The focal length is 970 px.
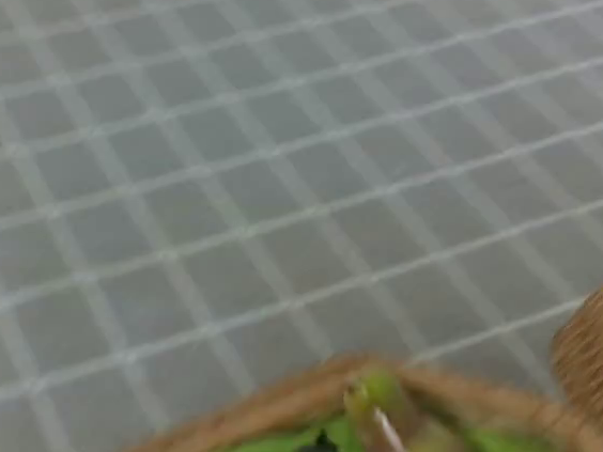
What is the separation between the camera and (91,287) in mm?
399

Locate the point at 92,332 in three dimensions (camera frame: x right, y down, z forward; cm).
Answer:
(-8.4, 4.3, 38.2)

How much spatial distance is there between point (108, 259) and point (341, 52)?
20.3 cm

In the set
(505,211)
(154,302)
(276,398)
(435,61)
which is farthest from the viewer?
(435,61)

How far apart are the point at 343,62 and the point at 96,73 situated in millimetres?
134

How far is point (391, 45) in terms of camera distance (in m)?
0.56

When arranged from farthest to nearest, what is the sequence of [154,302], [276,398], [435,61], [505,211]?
1. [435,61]
2. [505,211]
3. [154,302]
4. [276,398]

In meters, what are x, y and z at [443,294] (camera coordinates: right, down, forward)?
(0.061, 0.029, 0.419)

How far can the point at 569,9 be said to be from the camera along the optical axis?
23.78 inches

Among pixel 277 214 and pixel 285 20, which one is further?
pixel 285 20

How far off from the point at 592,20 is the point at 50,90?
32.0 centimetres

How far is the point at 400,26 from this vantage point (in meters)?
0.57

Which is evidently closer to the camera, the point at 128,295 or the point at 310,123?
the point at 128,295

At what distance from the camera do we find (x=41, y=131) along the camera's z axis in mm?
469

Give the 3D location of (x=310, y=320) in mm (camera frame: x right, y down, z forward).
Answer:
(4, 39, 400)

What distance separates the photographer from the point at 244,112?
49.7cm

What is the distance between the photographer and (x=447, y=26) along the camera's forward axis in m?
0.58

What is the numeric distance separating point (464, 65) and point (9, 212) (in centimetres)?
26.4

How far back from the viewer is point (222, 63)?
527 millimetres

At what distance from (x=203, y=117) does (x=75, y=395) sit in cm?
18.1

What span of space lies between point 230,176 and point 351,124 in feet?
0.25

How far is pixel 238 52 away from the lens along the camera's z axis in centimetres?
53.8

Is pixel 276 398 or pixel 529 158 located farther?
pixel 529 158
